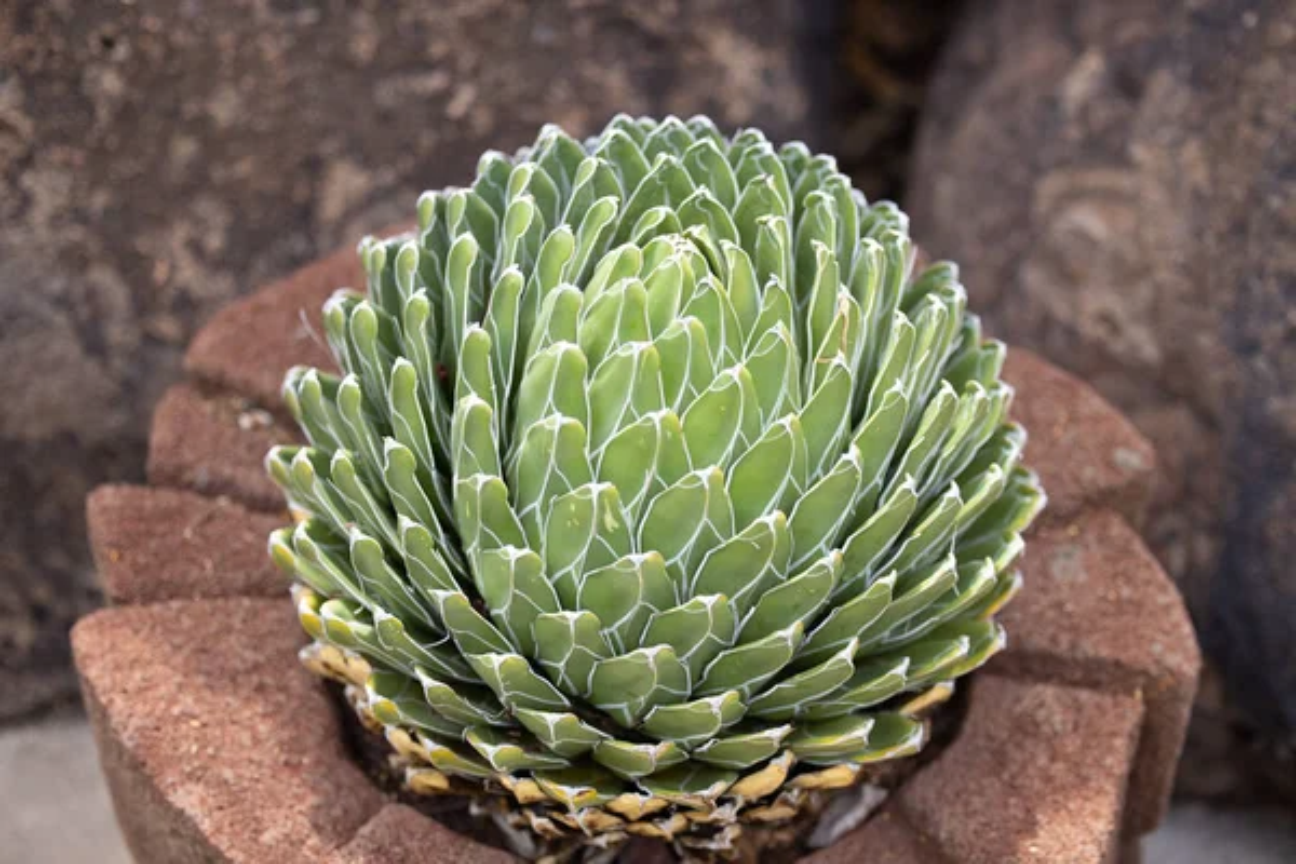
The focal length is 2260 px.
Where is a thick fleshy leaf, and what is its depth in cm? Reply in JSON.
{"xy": [584, 536], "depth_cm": 82.6}
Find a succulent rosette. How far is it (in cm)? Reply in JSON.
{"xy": [651, 487], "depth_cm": 83.1}
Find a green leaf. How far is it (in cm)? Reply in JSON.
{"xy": [547, 471], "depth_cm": 83.4}
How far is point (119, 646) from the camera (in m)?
0.976
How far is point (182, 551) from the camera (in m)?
1.043
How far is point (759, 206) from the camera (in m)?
0.912
